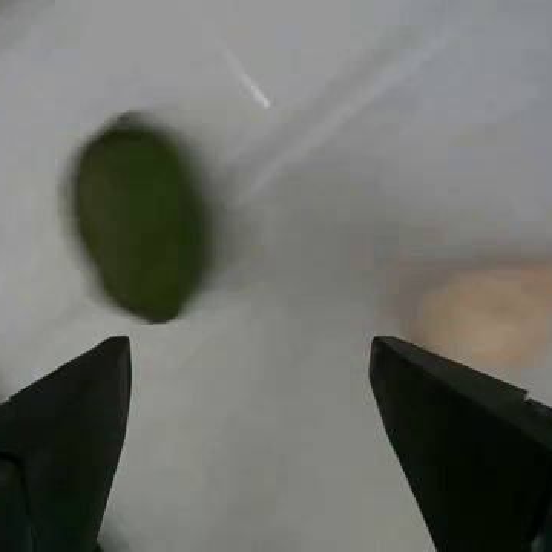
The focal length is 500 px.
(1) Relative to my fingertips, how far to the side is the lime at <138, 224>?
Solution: Left by 32 mm
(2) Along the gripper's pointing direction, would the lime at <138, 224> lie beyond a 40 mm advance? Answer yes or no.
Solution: Yes
